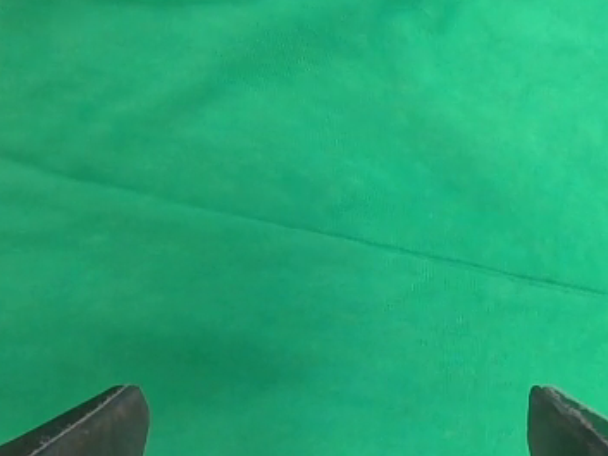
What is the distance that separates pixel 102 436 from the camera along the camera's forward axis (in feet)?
0.41

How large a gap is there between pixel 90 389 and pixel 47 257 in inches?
1.60

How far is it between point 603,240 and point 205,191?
0.503 ft

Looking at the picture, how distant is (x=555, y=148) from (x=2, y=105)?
183 mm

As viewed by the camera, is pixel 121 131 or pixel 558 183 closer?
pixel 121 131

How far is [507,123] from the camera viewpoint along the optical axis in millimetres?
240

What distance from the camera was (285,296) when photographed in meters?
0.22

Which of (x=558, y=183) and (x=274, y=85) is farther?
(x=558, y=183)

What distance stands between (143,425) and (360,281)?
3.83 inches

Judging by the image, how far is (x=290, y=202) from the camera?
218 mm

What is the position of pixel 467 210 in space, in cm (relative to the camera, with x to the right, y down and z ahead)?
(5.8, -0.6, 23.6)

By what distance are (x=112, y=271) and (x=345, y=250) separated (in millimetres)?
73

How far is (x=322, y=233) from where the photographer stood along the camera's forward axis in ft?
0.73

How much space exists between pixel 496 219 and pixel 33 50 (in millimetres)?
157

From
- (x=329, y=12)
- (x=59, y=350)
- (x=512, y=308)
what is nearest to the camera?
(x=59, y=350)

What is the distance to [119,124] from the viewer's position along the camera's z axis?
20.4 cm

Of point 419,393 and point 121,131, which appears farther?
point 419,393

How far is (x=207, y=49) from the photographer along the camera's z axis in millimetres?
210

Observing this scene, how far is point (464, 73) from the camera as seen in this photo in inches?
9.22

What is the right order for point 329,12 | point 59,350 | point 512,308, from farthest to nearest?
1. point 512,308
2. point 329,12
3. point 59,350

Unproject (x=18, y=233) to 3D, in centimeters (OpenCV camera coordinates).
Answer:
(-8.0, 0.2, 19.7)

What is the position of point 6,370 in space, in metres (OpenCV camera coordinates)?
(-0.084, 0.041, 0.196)

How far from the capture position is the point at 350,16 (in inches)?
8.72
